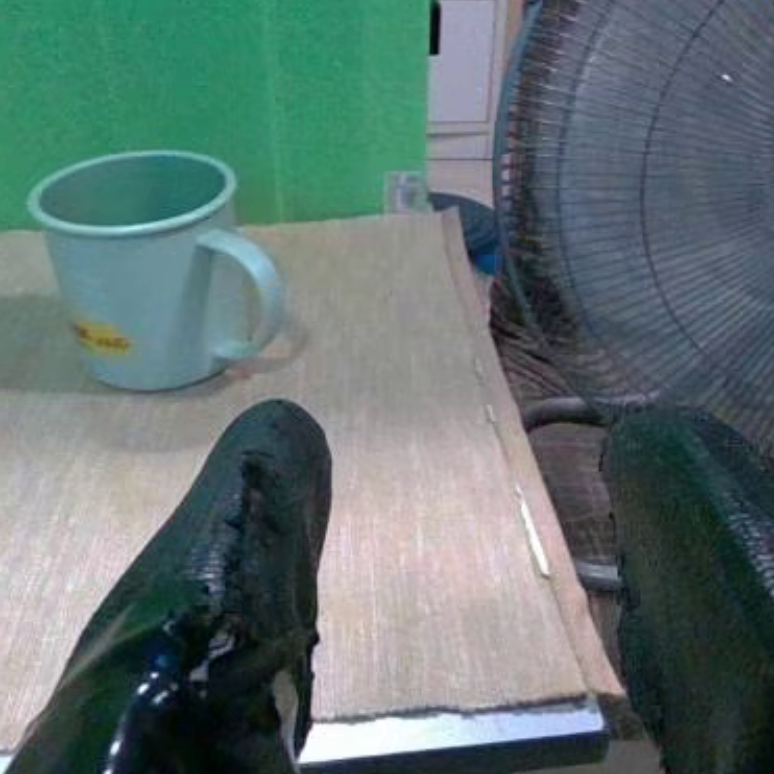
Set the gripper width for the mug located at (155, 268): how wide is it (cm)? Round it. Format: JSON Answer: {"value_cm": 8}
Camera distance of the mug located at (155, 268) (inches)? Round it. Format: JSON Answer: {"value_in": 13}
